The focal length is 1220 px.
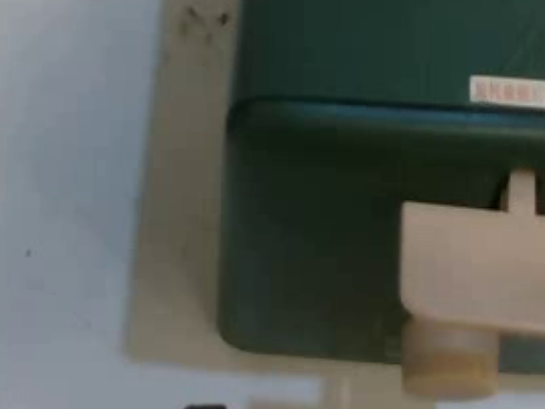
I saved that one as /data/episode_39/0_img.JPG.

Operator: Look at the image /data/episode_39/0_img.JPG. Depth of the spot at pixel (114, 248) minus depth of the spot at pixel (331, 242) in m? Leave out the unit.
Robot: 0.111
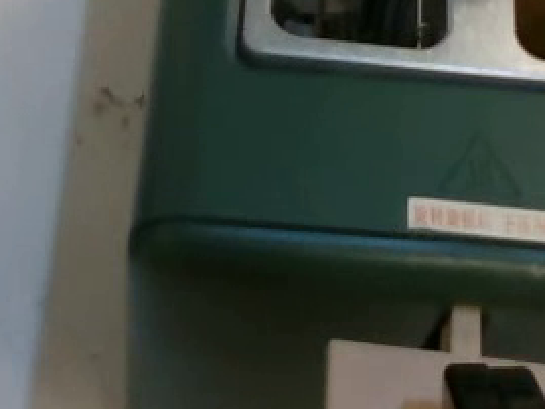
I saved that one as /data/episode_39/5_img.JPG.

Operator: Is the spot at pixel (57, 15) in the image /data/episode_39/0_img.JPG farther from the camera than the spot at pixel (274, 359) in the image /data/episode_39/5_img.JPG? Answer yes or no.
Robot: yes
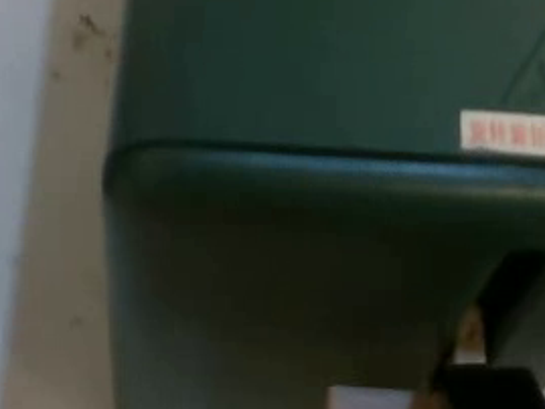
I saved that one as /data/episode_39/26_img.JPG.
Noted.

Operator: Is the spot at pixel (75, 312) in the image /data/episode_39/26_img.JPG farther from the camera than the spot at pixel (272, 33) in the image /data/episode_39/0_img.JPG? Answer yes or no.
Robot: yes
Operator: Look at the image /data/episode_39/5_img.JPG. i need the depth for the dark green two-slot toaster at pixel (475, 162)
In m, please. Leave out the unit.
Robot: 0.226
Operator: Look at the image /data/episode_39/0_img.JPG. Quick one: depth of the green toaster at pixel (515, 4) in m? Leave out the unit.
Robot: 0.262
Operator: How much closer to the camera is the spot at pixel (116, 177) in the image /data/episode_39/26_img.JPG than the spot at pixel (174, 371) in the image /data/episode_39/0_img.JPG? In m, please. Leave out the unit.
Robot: 0.218
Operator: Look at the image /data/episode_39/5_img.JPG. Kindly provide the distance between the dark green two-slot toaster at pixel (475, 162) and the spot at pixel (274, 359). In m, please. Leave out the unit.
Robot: 0.061
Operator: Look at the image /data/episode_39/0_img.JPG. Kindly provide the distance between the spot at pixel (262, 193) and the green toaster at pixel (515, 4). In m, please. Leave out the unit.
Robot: 0.069
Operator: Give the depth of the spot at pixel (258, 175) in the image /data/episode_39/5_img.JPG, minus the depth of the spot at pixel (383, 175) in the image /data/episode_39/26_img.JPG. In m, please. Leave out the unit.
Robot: 0.053
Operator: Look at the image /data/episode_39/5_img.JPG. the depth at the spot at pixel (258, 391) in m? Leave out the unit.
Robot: 0.274
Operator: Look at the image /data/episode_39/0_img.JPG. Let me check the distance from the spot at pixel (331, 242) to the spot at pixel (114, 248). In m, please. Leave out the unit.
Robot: 0.130
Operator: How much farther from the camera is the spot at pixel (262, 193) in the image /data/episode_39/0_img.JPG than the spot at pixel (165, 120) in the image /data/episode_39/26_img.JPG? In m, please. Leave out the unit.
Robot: 0.104
